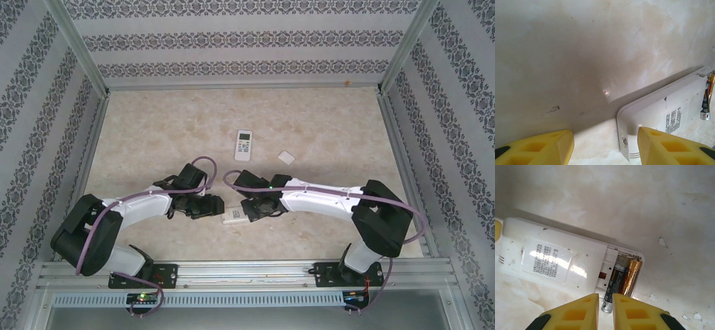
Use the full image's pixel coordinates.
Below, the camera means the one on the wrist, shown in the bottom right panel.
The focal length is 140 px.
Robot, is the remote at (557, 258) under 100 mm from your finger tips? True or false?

True

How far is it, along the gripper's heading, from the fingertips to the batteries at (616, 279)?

1.0 in

